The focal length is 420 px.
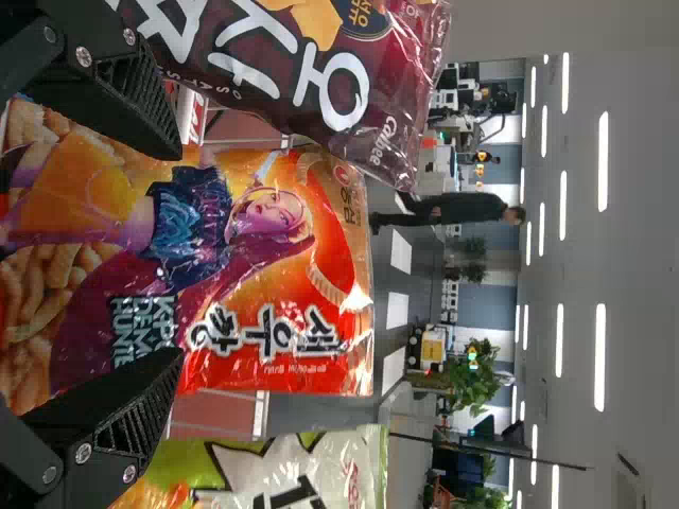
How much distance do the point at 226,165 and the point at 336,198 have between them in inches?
2.86

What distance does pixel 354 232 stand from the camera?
276 millimetres

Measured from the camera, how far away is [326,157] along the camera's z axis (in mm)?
280

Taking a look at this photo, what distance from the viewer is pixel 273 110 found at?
0.831ft

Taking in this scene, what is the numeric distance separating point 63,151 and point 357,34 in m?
0.18

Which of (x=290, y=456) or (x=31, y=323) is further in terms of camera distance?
(x=290, y=456)

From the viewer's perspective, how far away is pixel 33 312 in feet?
0.67

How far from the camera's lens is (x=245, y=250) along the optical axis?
23.8 cm

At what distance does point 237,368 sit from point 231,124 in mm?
207

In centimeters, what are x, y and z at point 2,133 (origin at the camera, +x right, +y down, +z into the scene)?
(-17.2, -6.0, 20.9)

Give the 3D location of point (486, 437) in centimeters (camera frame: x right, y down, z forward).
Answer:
(193.1, 252.8, 564.5)

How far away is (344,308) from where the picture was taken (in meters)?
0.26

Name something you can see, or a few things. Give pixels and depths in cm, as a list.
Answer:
- Saewookkang bag (286,286): 24.8 cm

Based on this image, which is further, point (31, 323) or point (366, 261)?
point (366, 261)

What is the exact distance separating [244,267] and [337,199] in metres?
0.08

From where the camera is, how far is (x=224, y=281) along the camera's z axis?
23.4 cm

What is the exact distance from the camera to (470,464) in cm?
629.6
